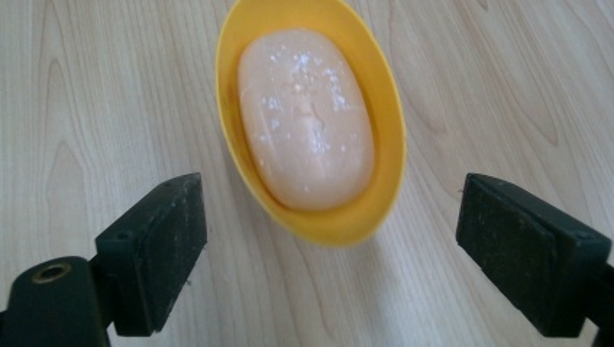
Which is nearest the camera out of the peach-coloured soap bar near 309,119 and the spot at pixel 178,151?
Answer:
The peach-coloured soap bar near 309,119
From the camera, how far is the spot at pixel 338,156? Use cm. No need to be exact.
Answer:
13 cm
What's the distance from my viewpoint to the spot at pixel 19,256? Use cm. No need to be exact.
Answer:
18 cm
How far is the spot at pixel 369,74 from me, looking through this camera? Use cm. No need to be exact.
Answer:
15 cm
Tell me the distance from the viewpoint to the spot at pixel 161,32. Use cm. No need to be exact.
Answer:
21 cm
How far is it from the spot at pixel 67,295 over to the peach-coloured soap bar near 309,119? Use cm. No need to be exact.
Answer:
10 cm
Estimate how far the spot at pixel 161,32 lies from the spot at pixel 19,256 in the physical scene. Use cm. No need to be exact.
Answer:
16 cm
